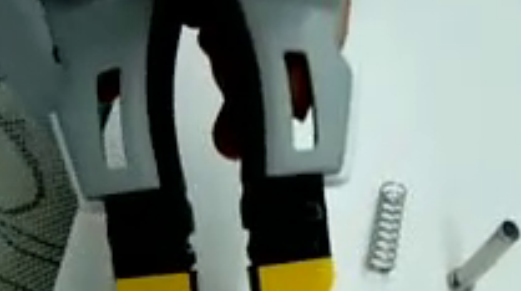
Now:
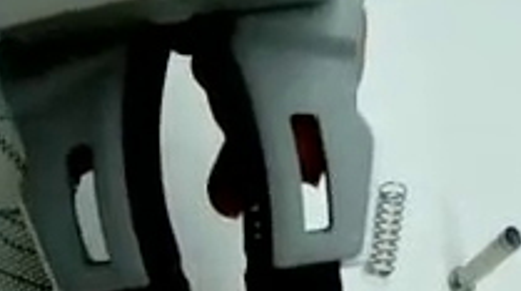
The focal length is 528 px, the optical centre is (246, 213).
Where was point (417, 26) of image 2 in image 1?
[418, 40]
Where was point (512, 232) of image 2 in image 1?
[509, 226]
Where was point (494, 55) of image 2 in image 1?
[493, 69]
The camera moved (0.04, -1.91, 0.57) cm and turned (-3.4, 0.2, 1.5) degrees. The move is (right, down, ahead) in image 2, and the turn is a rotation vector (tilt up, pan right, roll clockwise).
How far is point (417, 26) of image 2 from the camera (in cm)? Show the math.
Match in image 1: (418, 40)
Lens distortion: too large to triangulate
Estimated depth ≈ 36.2 cm
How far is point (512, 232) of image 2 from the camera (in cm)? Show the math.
Match in image 1: (509, 226)
Lens distortion: too large to triangulate
Estimated depth ≈ 21.9 cm
